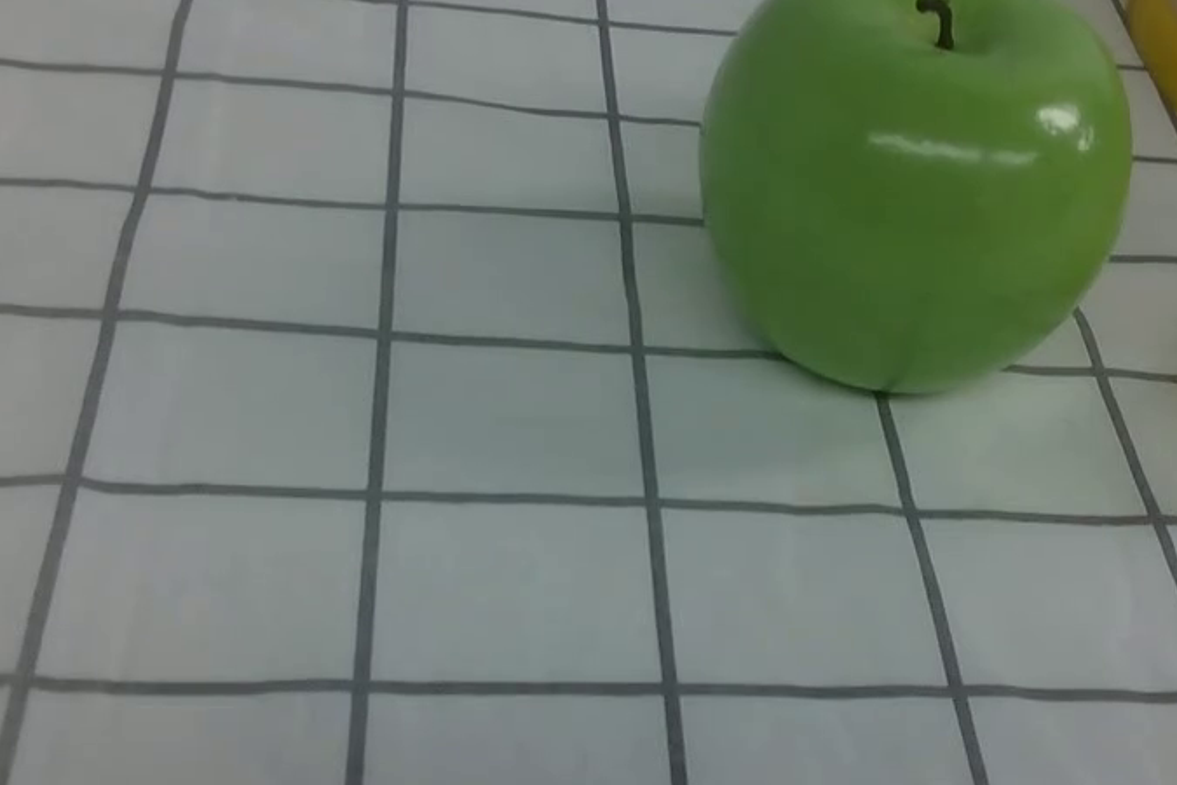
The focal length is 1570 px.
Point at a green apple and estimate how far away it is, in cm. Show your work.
Pixel: (919, 131)
Edge pixels: (705, 113), (1113, 239)
Apparent size = √((1113 − 705)² + (239 − 113)²) = 427 px
Physical size ≈ 7.6 cm
Depth = focal length × physical size / apparent size = 1570 × 7.6 / 427 = 27.9 cm
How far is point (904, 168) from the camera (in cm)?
26.0
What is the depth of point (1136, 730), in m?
0.258
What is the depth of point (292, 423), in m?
0.273
